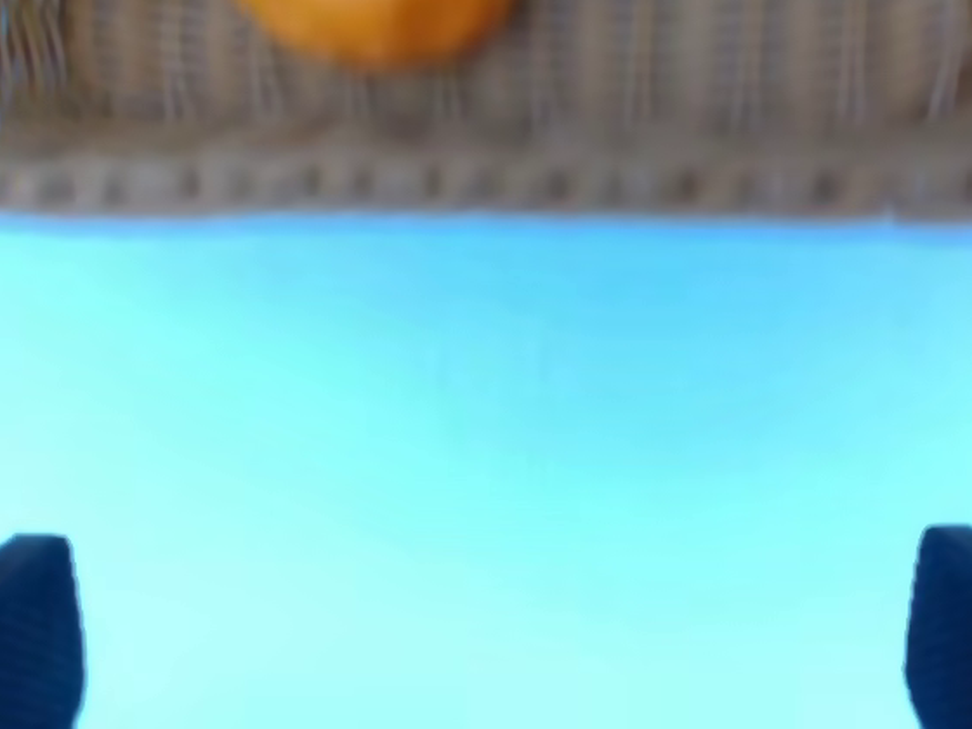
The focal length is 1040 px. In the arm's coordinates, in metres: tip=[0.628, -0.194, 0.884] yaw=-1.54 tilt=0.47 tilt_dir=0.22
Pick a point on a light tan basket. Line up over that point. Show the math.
Light tan basket: at (712, 52)
Spot straight below the gripper: (541, 480)
Offset right in the picture ~ 0.043 m
Offset up in the picture ~ 0.105 m
Picture right, in the arm's axes = (cos(yaw), sin(yaw)) = (cos(-1.54), sin(-1.54)) = (0.031, -1.000)
Picture up, in the arm's axes = (-sin(yaw), cos(yaw)) = (1.000, 0.031)
Move = offset right * picture right + offset up * picture up = 0.043 * (0.031, -1.000) + 0.105 * (1.000, 0.031) = (0.106, -0.040) m
New position = tip + move = (0.628, -0.194) + (0.106, -0.040) = (0.734, -0.234) m
Distance to move = sqrt(0.106**2 + (-0.040)**2) = 0.113 m
Already lined up (within 0.02 m)? 0.113 >= 0.02, so no
